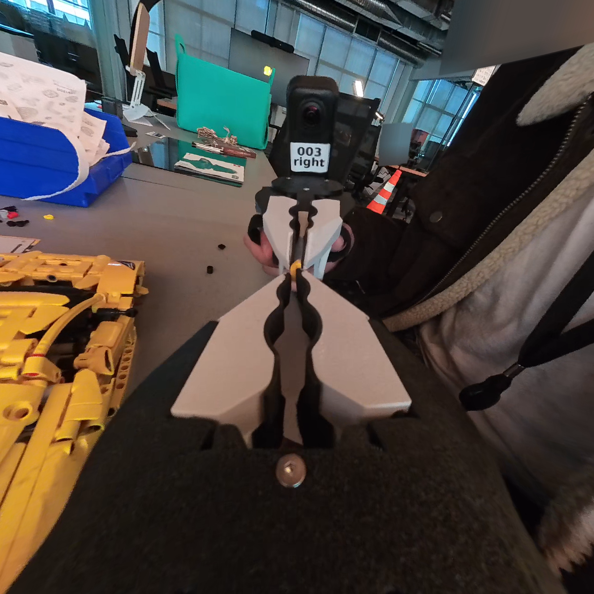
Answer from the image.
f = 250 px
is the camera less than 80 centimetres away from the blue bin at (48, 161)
Yep

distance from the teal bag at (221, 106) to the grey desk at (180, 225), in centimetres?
99.3 centimetres

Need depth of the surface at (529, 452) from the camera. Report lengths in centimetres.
22.1 centimetres

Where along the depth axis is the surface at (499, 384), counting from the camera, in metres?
0.233 metres

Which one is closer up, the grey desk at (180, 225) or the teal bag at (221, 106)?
The grey desk

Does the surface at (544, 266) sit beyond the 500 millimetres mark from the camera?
Nope

